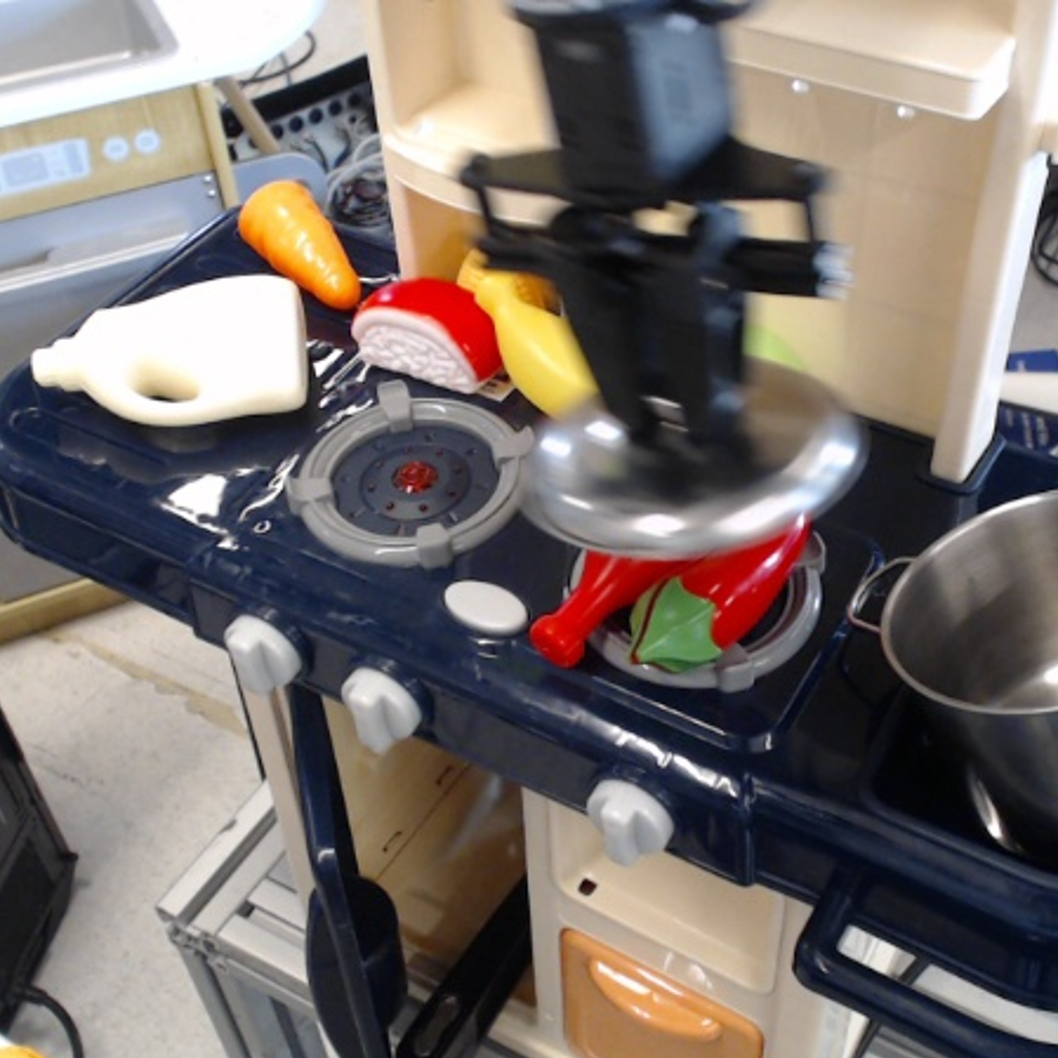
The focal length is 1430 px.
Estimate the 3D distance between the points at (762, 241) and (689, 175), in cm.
2.4
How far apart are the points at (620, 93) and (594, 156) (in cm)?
1.9
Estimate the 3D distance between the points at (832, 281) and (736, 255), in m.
0.024
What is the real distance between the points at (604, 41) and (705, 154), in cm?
4.3
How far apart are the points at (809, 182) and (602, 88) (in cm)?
5.2
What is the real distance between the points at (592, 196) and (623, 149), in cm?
1.5
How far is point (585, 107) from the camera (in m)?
0.334
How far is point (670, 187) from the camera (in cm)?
34.0
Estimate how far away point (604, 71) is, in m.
0.326
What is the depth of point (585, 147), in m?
0.341
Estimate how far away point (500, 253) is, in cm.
38.1
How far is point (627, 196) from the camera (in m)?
0.342
